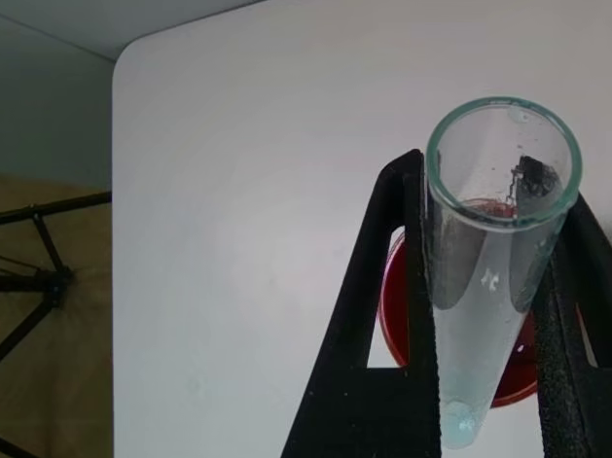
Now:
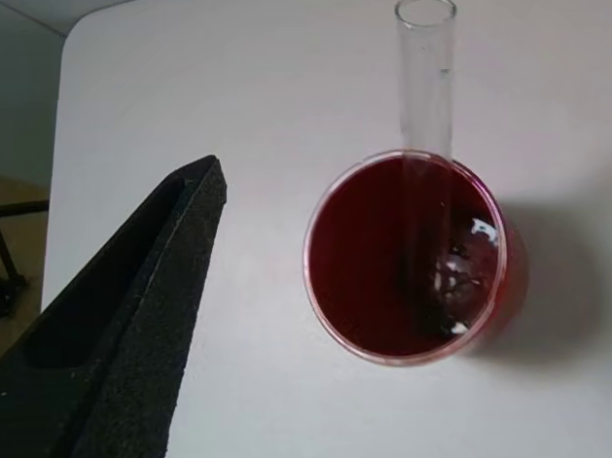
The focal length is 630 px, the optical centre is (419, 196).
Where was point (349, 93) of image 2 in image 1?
[400, 118]
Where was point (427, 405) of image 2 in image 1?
[494, 423]
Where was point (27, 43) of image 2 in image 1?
[76, 69]
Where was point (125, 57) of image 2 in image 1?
[174, 85]
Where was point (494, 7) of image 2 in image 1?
[542, 27]
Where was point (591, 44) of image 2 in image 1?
out of view
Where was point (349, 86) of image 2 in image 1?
[400, 110]
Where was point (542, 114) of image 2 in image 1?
[595, 136]
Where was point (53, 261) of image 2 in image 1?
[120, 286]
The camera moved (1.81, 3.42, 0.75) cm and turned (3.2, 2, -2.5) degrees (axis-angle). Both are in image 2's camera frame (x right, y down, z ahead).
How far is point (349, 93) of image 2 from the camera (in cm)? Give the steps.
Same point in image 1: (400, 118)
Lens distortion: small
With the camera's turn undone = (400, 118) rotated by (-3.2, -2, 2.5) degrees = (381, 152)
Disparity in y = 152 - 93 = 59 px
Pixels from centre = 152 - 196 = -44 px
Depth = (focal length * move down - pixels from centre * move ahead) / disparity = (630 * 3.42 - (-44) * 0.75) / 59 = (2154.6 - (-33)) / 59 = 2187.6 / 59 = 37.1 cm
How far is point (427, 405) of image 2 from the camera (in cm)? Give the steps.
Same point in image 1: (494, 423)
Lens distortion: small
With the camera's turn undone = (494, 423) rotated by (-3.2, -2, 2.5) degrees = (462, 465)
Disparity in y = 465 - 405 = 60 px
Pixels from centre = 465 - 196 = 269 px
Depth = (focal length * move down - pixels from centre * move ahead) / disparity = (630 * 3.42 - 269 * 0.75) / 60 = (2154.6 - 201.75) / 60 = 1952.85 / 60 = 32.5 cm
